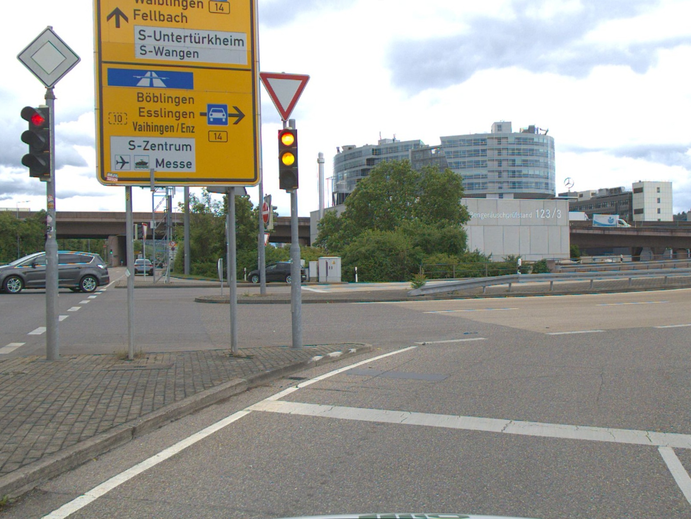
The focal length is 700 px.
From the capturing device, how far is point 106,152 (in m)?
9.79

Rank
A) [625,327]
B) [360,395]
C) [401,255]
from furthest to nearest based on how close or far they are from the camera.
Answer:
[401,255]
[625,327]
[360,395]

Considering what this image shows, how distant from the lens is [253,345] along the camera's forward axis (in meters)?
12.7

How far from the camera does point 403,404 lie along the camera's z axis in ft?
23.5

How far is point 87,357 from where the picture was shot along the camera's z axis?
34.1ft

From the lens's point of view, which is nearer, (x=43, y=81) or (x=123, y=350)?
(x=43, y=81)

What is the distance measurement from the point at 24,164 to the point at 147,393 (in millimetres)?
3979

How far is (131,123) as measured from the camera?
32.5 feet

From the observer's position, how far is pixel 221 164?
10.2 m

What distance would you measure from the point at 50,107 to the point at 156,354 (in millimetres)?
3665

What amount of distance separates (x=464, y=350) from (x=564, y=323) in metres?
5.29

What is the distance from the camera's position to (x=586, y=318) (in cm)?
1704

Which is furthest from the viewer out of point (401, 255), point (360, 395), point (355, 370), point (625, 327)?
point (401, 255)

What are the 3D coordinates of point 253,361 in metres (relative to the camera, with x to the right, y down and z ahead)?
(-1.25, 1.32, 9.54)

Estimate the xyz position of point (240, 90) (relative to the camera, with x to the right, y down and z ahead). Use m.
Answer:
(-1.53, -2.36, 10.27)

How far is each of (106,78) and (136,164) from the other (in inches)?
47.2

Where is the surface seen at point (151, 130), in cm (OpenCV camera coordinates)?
(-274, -174, 999)

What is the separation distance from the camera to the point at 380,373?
916cm

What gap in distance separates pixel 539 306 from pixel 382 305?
483 centimetres

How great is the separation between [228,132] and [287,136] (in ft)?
3.69

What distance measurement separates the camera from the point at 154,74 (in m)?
9.98

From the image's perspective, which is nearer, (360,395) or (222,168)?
(360,395)

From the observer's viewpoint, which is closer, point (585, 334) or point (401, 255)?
point (585, 334)
